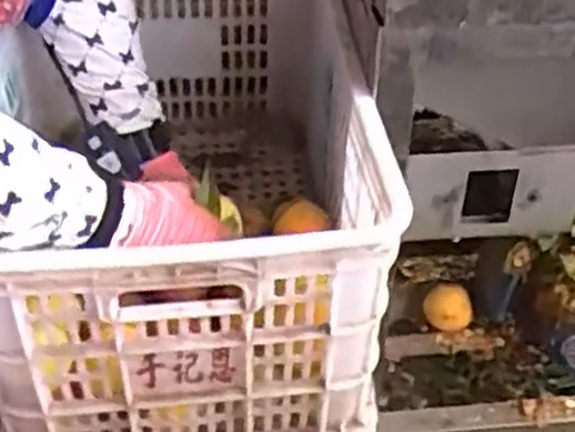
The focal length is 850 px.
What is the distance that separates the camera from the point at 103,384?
71.6cm

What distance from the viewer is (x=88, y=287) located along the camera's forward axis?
0.618m

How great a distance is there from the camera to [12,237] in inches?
24.25

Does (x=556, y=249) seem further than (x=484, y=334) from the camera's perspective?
No

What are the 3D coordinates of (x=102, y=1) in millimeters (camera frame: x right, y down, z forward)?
(-183, -213, 846)

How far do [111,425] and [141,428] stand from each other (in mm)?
27

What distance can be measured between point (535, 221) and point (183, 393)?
436mm

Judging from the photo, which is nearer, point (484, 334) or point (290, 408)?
point (290, 408)

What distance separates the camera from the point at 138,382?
2.359 feet

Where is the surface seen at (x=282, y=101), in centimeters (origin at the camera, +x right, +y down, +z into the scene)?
(-0.7, -15.4, 113.9)

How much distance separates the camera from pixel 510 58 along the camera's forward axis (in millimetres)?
745

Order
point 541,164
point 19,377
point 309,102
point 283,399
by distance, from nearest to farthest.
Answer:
point 19,377 < point 283,399 < point 541,164 < point 309,102

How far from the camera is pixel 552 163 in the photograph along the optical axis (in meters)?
0.864

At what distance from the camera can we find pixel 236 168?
108.3cm

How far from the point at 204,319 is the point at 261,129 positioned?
1.660 ft

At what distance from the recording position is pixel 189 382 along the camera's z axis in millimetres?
730

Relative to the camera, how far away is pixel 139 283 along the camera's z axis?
0.624 metres

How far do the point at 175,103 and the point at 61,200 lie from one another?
19.77 inches

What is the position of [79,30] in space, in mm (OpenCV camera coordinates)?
(-206, -184, 846)

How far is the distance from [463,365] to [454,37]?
3.843 feet

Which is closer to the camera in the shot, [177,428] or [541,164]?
[177,428]

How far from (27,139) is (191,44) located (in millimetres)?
466

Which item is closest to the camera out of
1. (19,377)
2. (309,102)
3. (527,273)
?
(19,377)
